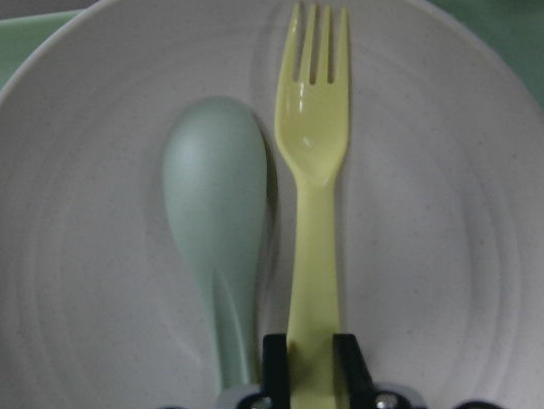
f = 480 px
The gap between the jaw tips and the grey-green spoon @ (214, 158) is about 8 centimeters.
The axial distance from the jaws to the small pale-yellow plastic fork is 1 centimeter.
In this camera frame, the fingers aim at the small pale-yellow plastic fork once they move up.
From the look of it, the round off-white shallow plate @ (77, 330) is 17 centimeters from the camera.
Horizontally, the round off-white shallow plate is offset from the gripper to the left.
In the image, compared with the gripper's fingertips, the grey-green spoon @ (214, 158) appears higher.
